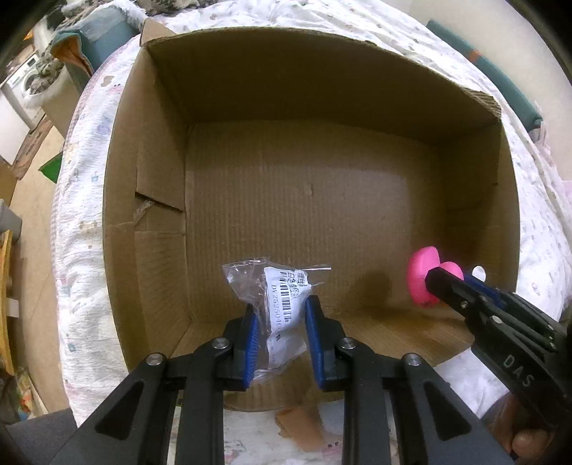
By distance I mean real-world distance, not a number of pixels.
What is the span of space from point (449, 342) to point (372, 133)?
193mm

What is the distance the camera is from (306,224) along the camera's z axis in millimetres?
177

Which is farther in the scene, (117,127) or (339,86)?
(339,86)

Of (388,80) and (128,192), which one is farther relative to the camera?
(388,80)

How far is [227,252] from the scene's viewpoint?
0.555ft

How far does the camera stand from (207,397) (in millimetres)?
47

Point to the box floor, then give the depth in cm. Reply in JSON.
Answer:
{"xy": [303, 201], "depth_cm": 17.7}

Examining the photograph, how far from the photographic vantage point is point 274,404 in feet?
0.26

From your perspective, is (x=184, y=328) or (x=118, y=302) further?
(x=184, y=328)

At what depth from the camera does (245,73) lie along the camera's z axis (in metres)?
0.10

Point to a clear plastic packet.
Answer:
[282, 285]

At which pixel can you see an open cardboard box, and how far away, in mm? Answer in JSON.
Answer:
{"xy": [149, 150], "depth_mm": 96}

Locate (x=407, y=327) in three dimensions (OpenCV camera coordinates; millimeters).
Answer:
(95, 65, 142)

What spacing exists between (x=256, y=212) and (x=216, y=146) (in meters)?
0.07

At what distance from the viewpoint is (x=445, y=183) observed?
19.4cm

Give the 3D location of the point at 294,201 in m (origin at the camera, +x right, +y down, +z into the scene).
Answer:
(0.009, -0.034, 0.176)

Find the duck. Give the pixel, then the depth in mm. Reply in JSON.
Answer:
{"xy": [422, 272], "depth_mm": 136}

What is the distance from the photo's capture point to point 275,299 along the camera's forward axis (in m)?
0.10

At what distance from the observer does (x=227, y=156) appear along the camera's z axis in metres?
0.17

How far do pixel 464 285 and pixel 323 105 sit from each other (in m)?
0.16

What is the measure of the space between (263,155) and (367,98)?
3.81 inches
